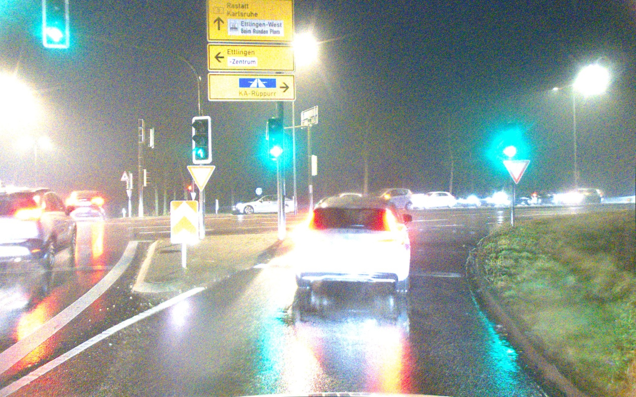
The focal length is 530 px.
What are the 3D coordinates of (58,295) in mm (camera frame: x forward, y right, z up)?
(8109, -4013, -1445)

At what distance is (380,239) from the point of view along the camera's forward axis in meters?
7.62

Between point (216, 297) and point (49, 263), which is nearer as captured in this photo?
point (216, 297)

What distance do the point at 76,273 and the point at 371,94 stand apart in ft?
146

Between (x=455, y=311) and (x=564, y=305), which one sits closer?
(x=564, y=305)

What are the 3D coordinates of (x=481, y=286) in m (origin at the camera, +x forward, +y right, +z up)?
(9.04, 2.67, -1.46)

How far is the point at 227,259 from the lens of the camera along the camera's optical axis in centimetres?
1136

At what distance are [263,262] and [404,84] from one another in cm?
5767

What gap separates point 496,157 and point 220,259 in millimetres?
10558

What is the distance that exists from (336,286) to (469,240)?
9374mm

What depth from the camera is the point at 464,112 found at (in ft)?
227

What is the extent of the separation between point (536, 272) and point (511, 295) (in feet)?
5.90

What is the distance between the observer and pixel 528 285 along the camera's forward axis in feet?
25.7

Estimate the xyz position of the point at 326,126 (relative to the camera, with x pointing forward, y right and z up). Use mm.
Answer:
(64782, 444, 7952)

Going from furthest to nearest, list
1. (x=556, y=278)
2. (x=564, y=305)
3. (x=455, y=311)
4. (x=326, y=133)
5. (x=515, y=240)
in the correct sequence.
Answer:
(x=326, y=133) > (x=515, y=240) > (x=556, y=278) > (x=455, y=311) > (x=564, y=305)

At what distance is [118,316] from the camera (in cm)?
661

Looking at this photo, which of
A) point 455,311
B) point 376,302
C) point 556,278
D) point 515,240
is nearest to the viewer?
point 455,311

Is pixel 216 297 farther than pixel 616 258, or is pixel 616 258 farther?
pixel 616 258

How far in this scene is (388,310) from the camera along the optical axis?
738 centimetres

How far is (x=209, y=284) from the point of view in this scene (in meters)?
8.91

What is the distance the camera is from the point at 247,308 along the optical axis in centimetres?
719

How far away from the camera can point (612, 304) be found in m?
6.51

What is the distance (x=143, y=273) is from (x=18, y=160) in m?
2.91
